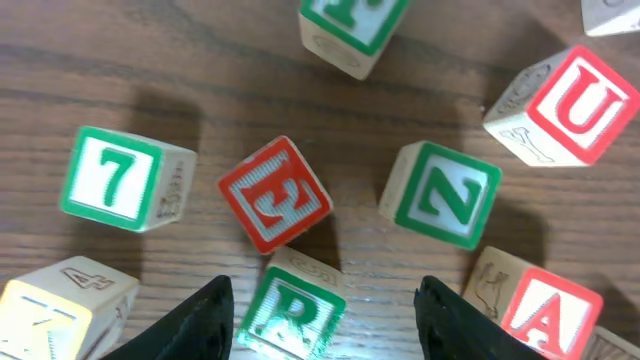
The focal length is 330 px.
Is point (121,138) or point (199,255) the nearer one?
Point (121,138)
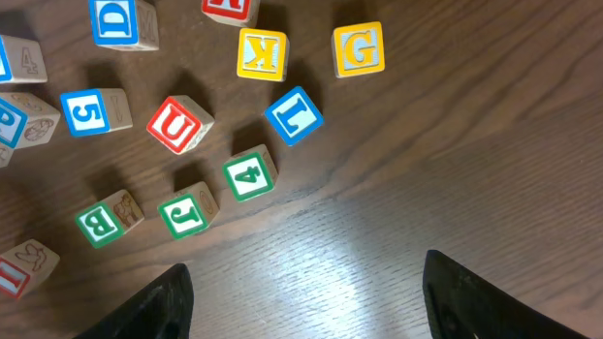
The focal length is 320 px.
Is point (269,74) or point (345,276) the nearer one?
Point (269,74)
